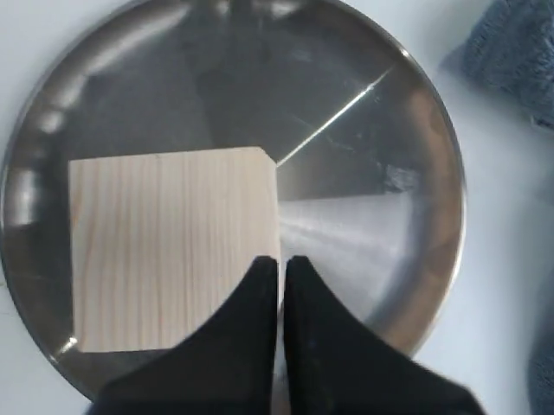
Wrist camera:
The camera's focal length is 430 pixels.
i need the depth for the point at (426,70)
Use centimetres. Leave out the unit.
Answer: 24.5
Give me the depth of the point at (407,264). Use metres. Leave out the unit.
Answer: 0.231
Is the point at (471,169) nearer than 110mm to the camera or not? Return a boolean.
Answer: false
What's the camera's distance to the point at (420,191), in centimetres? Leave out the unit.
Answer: 23.2
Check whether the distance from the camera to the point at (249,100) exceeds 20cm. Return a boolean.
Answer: true
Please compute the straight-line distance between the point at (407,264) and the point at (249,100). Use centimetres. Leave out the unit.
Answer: 13.0
